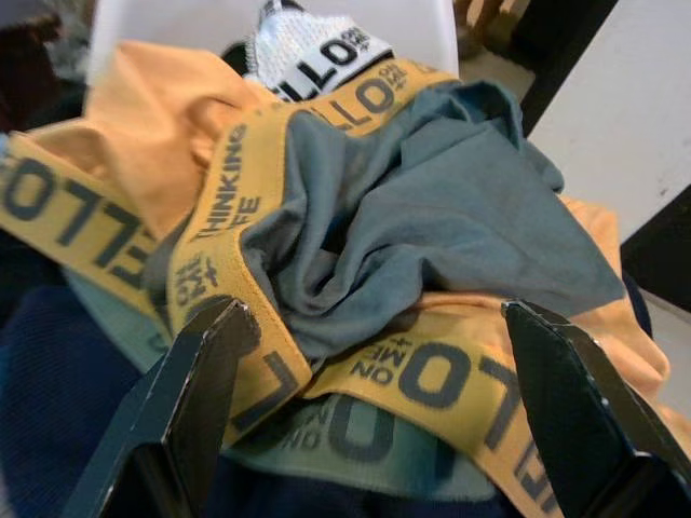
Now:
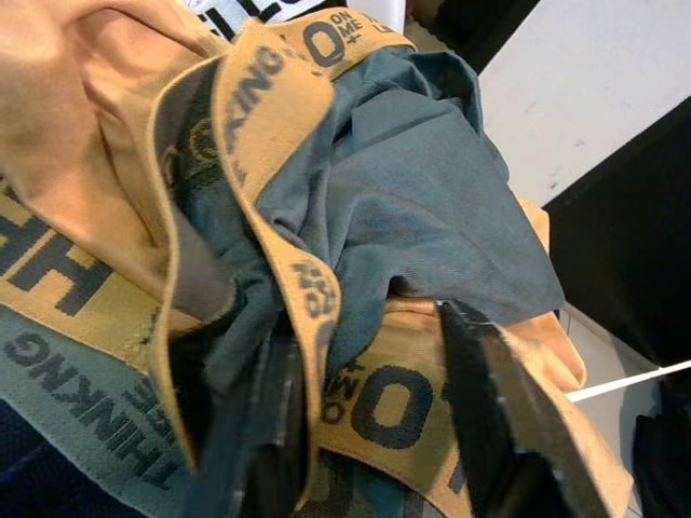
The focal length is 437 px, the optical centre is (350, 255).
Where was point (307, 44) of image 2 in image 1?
[360, 100]
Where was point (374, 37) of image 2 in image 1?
[419, 79]
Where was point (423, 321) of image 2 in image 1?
[469, 310]
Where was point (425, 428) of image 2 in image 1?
[467, 394]
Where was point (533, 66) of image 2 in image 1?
[617, 72]
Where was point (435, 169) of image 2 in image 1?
[474, 181]
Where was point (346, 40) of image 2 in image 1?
[394, 87]
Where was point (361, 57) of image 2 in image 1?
[409, 98]
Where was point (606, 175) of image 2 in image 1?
out of view
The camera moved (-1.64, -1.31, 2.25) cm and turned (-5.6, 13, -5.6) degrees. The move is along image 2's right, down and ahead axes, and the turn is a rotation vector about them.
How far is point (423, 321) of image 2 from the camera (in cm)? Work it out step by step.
Same point in image 1: (469, 310)
Lens distortion: small
Corrected for the turn = (469, 310) rotated by (5.6, -13, 5.6) degrees = (363, 272)
Disparity in x = 363 − 423 = -60 px
Pixels from centre = 363 − 350 = 13 px
Depth = (focal length × move right − pixels from centre × move ahead) / disparity = (437 × (-1.64) − 13 × 2.25) / (-60) = (-716.68 − 29.25) / (-60) = -745.93 / (-60) = 12.4 cm
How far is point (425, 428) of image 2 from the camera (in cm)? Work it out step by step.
Same point in image 1: (467, 394)
Lens distortion: small
Corrected for the turn = (467, 394) rotated by (5.6, -13, 5.6) degrees = (352, 350)
Disparity in y = 350 − 428 = -78 px
Pixels from centre = 350 − 255 = 95 px
Depth = (focal length × move down − pixels from centre × move ahead) / disparity = (437 × (-1.31) − 95 × 2.25) / (-78) = (-572.47 − 213.75) / (-78) = -786.22 / (-78) = 10.1 cm
